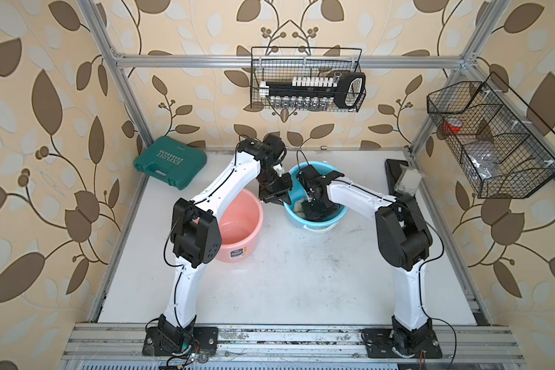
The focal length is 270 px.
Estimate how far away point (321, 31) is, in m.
0.871
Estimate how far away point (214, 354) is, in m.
0.732
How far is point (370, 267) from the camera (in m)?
0.898
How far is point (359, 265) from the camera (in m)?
0.897
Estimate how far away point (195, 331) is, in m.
0.759
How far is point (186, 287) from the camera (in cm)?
59.6
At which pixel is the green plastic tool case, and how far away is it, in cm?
(176, 161), 111.6 cm
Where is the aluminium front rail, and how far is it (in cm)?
(85, 344), 76.1 cm
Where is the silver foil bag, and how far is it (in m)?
(486, 164), 0.735 m
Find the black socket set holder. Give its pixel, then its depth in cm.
(299, 92), 85.7 cm
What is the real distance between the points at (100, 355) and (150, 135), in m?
0.807
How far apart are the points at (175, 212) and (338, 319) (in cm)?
58.0
